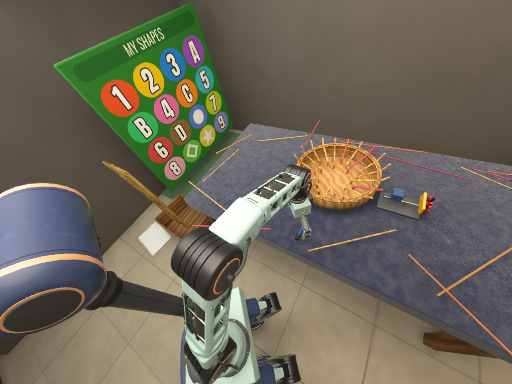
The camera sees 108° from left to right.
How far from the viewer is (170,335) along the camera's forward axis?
4.652 feet

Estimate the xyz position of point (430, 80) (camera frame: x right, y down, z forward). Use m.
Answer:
(1.276, -0.815, 1.361)

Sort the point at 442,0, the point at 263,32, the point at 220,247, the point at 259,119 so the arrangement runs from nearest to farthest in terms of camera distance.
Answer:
the point at 220,247, the point at 442,0, the point at 263,32, the point at 259,119

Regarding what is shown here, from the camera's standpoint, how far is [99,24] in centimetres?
144.8

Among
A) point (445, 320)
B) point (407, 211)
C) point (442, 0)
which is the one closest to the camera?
point (445, 320)

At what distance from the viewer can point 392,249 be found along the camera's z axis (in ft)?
2.735

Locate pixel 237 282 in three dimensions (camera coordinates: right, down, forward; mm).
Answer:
(-154, 753, 1549)

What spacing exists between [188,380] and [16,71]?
1.998 meters

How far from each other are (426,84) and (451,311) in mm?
1533

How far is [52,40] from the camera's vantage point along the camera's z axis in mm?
1279

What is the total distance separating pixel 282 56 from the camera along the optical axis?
174.6cm

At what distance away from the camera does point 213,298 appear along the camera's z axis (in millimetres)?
286

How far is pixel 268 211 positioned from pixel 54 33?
2.014 m

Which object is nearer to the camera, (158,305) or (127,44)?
(158,305)

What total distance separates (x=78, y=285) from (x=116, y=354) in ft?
6.038

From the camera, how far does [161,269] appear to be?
1.754 meters

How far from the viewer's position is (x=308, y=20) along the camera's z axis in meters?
1.452

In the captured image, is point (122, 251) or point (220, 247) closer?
point (220, 247)

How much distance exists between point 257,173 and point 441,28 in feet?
4.769

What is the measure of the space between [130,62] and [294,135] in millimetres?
1347

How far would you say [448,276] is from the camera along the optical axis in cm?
73.7

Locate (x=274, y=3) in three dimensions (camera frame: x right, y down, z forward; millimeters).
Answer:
(147, -1497, 1478)

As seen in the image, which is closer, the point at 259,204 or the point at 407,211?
the point at 259,204
